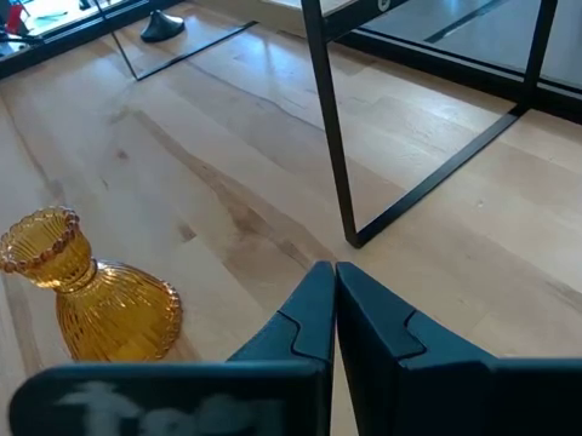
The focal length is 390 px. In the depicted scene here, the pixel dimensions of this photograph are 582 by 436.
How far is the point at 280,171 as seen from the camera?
329mm

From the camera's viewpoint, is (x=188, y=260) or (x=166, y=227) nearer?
(x=188, y=260)

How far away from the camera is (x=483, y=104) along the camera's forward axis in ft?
1.109

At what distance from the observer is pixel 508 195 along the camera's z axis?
264 millimetres

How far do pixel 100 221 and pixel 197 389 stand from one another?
0.332 metres

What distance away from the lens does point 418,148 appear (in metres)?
0.316

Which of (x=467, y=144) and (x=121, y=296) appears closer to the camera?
(x=121, y=296)

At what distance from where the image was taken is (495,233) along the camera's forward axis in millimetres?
246

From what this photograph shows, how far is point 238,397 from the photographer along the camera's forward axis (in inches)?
1.37

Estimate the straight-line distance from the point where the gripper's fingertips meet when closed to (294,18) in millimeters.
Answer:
122

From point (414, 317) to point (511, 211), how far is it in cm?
22.2

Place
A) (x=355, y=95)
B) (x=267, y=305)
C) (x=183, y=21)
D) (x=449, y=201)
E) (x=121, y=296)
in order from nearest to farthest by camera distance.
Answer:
(x=121, y=296) → (x=267, y=305) → (x=449, y=201) → (x=355, y=95) → (x=183, y=21)

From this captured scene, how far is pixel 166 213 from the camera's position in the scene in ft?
1.052

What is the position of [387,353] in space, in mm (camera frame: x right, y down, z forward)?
(16, 22, 65)

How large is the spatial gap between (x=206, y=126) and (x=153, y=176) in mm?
78

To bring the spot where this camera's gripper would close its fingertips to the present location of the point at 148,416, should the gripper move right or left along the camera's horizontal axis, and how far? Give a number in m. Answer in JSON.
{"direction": "left", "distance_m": 0.027}

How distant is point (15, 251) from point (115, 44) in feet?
1.779

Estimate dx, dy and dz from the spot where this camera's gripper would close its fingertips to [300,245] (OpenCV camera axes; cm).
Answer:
(-0.8, 0.0, 16.2)

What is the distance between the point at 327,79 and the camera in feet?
0.563

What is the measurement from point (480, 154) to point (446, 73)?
123mm

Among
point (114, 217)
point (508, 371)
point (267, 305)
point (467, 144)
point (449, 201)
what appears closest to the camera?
point (508, 371)

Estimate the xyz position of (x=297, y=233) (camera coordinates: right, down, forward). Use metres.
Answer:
(0.005, 0.011, 0.279)

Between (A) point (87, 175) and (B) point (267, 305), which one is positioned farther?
(A) point (87, 175)

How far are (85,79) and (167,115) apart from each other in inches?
8.00

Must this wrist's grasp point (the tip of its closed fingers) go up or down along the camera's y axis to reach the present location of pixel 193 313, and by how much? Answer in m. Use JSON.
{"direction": "down", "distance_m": 0.042}

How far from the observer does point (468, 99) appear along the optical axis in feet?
1.136

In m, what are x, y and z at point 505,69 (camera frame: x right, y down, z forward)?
(0.188, -0.130, 0.337)
